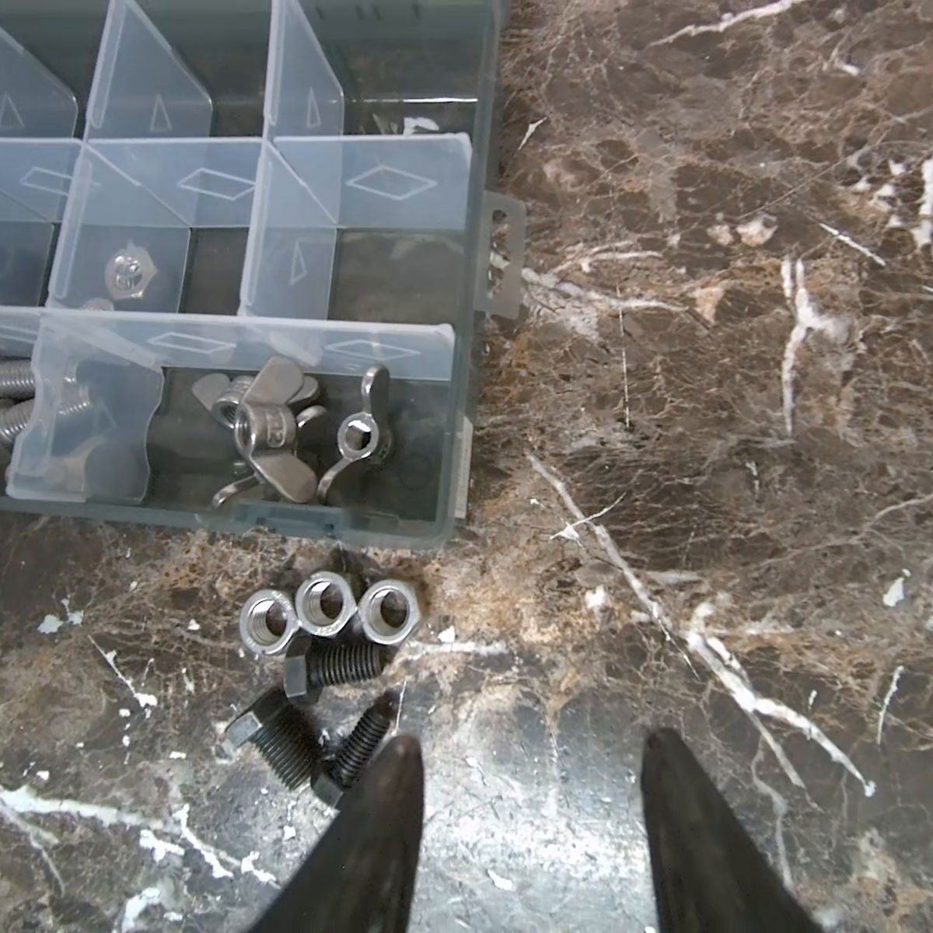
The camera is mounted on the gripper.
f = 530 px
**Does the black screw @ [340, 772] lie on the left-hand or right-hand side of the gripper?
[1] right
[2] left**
2

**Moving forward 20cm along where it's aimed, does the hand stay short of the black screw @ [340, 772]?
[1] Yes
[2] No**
2

